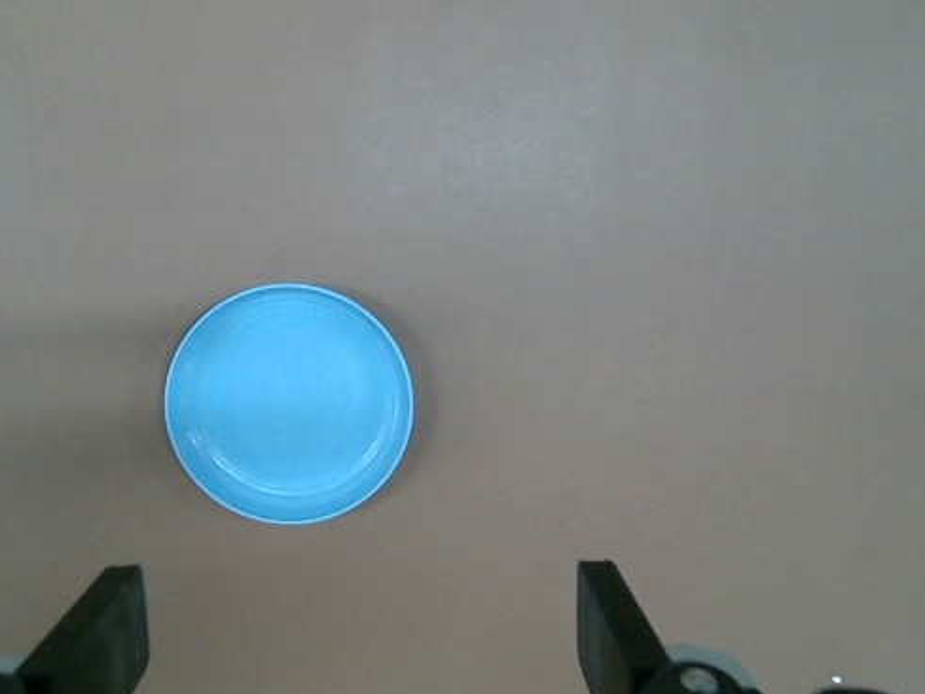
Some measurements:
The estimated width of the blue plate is 19.7 centimetres.
